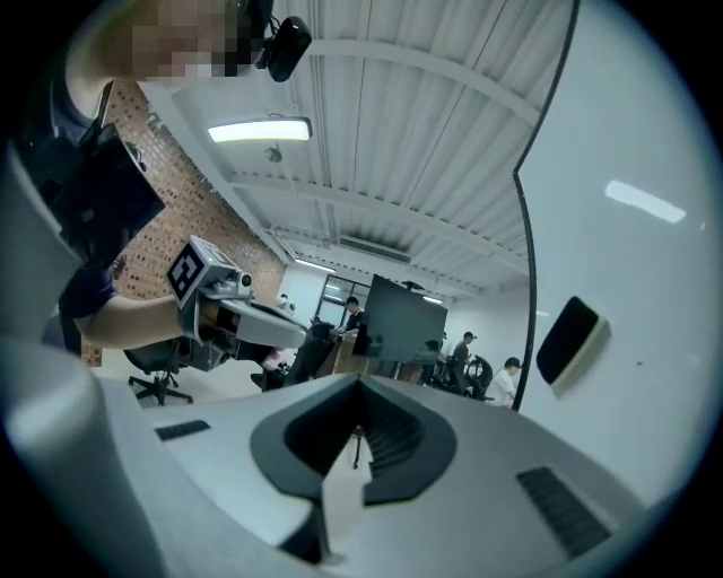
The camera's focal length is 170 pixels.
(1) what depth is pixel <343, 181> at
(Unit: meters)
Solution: 2.046 meters
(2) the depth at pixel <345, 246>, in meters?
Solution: 3.122 meters
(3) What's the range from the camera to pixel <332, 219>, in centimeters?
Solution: 301.1 centimeters
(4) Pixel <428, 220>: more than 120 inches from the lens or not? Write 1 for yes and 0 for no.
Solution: 0
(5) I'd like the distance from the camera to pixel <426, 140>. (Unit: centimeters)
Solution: 123.8 centimeters
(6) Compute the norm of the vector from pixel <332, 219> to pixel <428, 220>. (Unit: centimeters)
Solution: 170.1 centimeters
